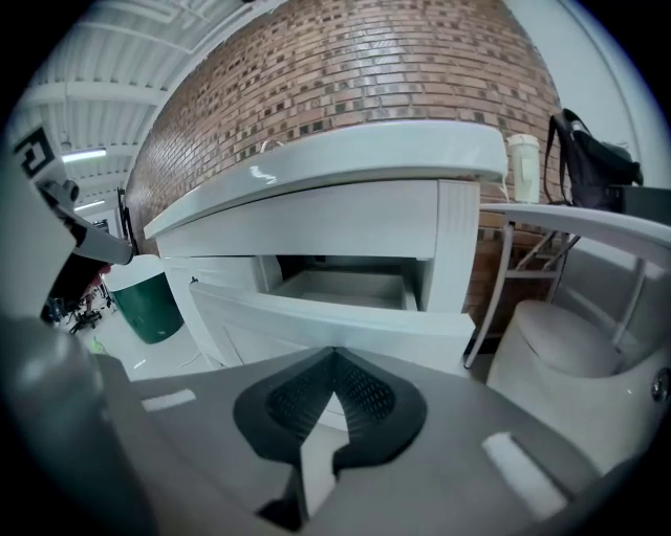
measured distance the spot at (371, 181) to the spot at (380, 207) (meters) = 0.03
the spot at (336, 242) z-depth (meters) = 0.20
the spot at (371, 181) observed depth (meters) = 0.16
